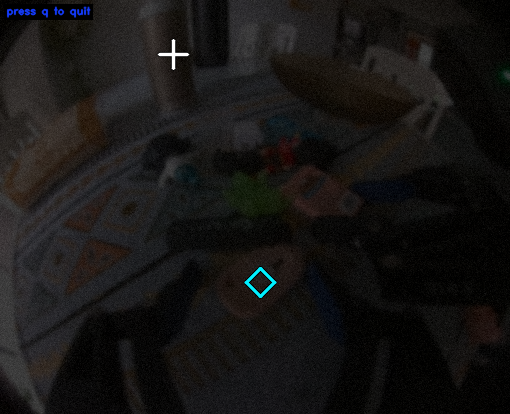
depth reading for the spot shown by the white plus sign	18.6 cm
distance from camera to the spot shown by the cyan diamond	11.0 cm
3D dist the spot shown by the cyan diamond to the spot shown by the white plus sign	29.1 cm
